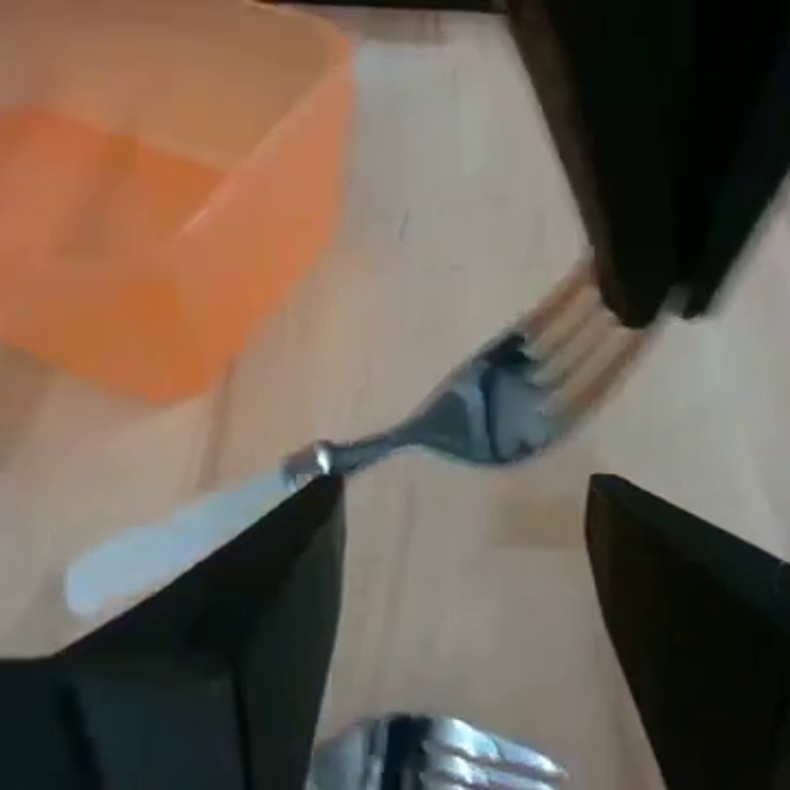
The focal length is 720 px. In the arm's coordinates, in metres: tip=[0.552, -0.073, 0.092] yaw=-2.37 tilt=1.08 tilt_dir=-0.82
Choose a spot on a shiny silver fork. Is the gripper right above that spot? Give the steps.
Shiny silver fork: pixel (514, 398)
Spot straight below the gripper: (445, 695)
Gap right in the image ≈ 0.005 m
Gap up in the image ≈ 0.016 m
Image right, in the arm's axes = (cos(yaw), sin(yaw)) = (cos(-2.37), sin(-2.37)) = (-0.717, -0.697)
Image up, in the arm's axes = (-sin(yaw), cos(yaw)) = (0.697, -0.717)
Move = gap right × image right + gap up × image up = 0.005 × (-0.717, -0.697) + 0.016 × (0.697, -0.717) = (0.008, -0.015) m
Target = tip + move = (0.552, -0.073) + (0.008, -0.015) = (0.560, -0.088) m
Length of the move = √(0.008² + (-0.015)²) = 0.017 m
Lined up (within 0.02 m)? 0.017 < 0.02, so yes
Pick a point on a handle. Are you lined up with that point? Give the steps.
Handle: pixel (148, 551)
Spot straight below the gripper: (445, 695)
Gap right in the image ≈ -0.080 m
Gap up in the image ≈ 0.034 m
Image right, in the arm's axes = (cos(yaw), sin(yaw)) = (cos(-2.37), sin(-2.37)) = (-0.717, -0.697)
Image up, in the arm's axes = (-sin(yaw), cos(yaw)) = (0.697, -0.717)
Move = gap right × image right + gap up × image up = -0.080 × (-0.717, -0.697) + 0.034 × (0.697, -0.717) = (0.081, 0.031) m
Target = tip + move = (0.552, -0.073) + (0.081, 0.031) = (0.633, -0.042) m
Length of the move = √(0.081² + 0.031²) = 0.087 m
Lined up (within 0.02 m)? 0.087 ≥ 0.02, so no
